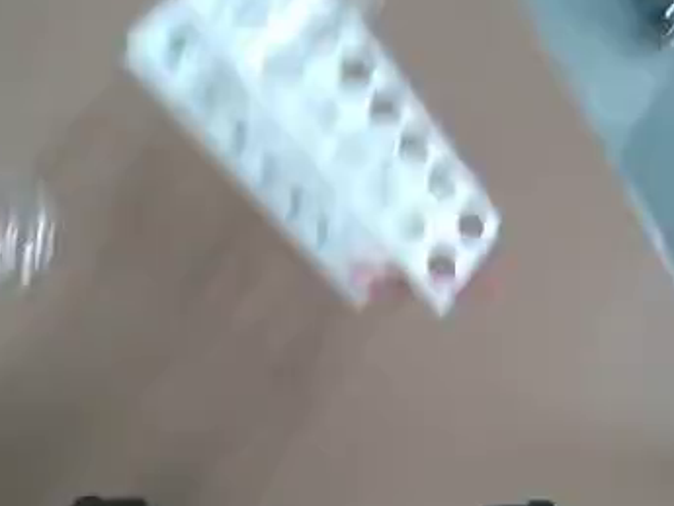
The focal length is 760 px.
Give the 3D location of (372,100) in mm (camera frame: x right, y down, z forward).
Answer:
(20, -83, 416)

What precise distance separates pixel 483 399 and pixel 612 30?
155.2 centimetres

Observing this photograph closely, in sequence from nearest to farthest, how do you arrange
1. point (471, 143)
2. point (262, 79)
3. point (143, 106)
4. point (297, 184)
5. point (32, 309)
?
point (262, 79)
point (32, 309)
point (143, 106)
point (297, 184)
point (471, 143)

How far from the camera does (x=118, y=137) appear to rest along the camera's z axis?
0.439 meters

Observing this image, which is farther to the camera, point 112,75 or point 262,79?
point 112,75

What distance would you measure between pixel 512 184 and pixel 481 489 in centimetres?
24.5

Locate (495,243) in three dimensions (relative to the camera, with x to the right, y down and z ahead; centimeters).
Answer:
(12.7, -0.8, 60.0)

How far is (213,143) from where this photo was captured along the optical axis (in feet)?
1.539

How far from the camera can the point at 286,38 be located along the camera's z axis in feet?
1.273

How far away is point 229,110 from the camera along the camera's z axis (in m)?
0.470

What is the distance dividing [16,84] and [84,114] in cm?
3.7

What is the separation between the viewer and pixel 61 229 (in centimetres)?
42.0

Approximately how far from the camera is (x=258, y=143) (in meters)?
0.480

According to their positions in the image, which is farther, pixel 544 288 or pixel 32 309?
pixel 544 288

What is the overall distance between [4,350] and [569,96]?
489mm

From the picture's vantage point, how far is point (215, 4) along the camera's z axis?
369 millimetres

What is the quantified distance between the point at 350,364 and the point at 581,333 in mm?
245

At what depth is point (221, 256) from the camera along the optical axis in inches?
18.55

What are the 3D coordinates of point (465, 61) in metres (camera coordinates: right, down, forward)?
(0.100, -0.148, 0.586)

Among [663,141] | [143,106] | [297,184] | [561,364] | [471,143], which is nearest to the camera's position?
[143,106]

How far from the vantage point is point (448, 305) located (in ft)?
1.874
